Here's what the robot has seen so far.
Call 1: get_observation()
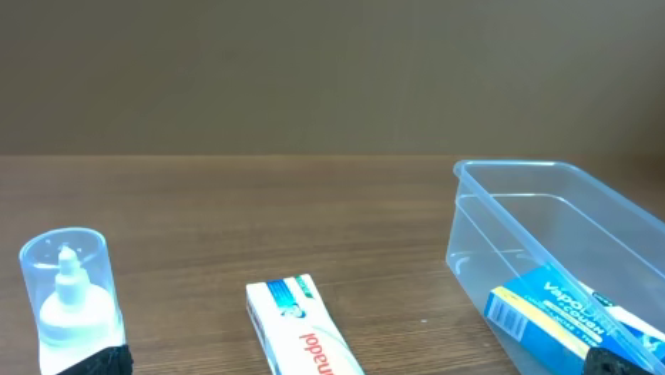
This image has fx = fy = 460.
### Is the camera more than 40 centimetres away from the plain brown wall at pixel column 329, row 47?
yes

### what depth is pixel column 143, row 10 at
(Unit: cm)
51.5

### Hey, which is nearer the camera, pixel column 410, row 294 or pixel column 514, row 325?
pixel column 514, row 325

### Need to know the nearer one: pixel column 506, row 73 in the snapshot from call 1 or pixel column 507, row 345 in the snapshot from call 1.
pixel column 507, row 345 in the snapshot from call 1

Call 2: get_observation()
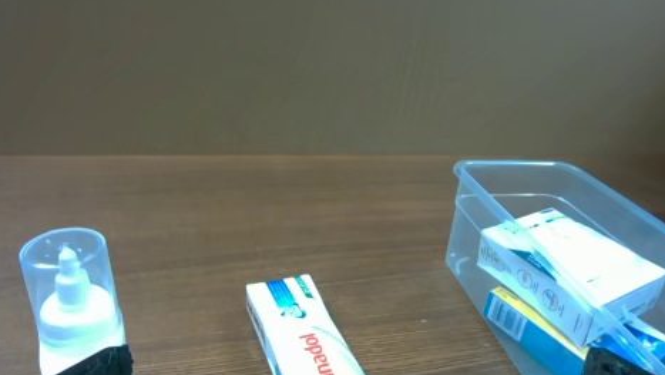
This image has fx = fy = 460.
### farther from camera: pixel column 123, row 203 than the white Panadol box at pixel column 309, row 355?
yes

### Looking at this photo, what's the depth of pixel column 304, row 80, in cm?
58.7

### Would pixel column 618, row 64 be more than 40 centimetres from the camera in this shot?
yes

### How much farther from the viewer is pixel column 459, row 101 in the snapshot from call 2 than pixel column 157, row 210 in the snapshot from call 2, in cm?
16.7

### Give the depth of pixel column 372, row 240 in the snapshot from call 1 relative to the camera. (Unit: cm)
46.1

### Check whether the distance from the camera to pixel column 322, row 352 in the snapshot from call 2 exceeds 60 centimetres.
no

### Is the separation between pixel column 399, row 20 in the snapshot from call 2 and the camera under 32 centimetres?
no

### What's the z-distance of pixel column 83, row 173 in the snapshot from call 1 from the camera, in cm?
53.7

